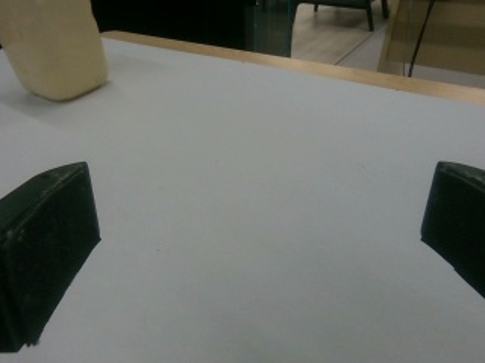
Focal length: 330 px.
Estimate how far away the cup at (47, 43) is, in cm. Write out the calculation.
Actual size ≈ 10.1 cm
Edges: (7, 56), (97, 28)
Size in the image = sqrt((97 - 7)^2 + (56 - 28)^2) = 94 px
Depth = focal length * actual size / size in the image = 330 * 10.1 / 94 = 35.5 cm
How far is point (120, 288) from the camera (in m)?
0.180
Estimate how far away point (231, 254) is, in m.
0.195
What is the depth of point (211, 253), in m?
0.197
